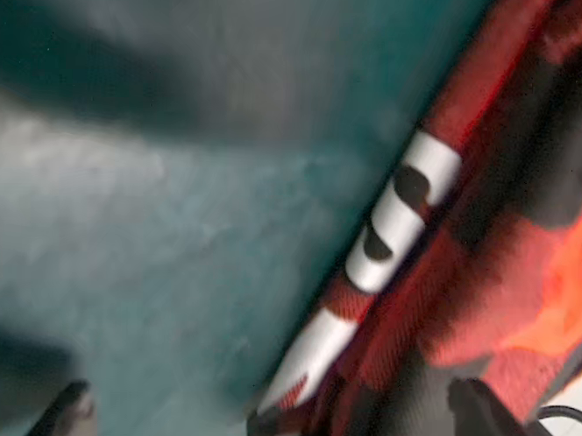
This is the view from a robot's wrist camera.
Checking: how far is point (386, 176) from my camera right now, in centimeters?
13.0
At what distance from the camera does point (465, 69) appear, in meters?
0.116
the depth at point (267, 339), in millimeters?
144
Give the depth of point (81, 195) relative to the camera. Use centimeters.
7.5
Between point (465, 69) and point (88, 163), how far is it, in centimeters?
7.7
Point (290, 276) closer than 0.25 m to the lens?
yes
